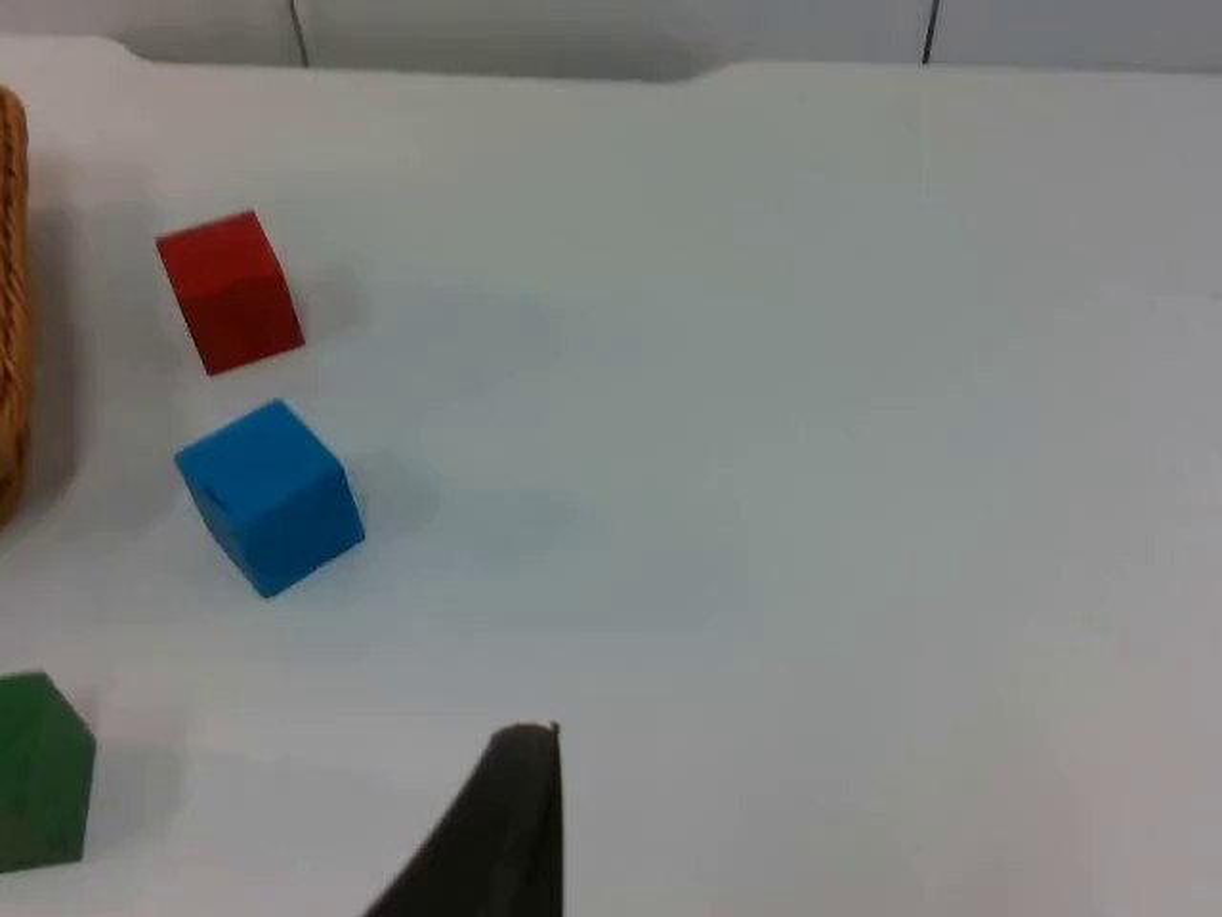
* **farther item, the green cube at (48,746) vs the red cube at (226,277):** the red cube
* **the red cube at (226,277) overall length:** 2.6 inches
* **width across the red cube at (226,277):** 1.8 inches
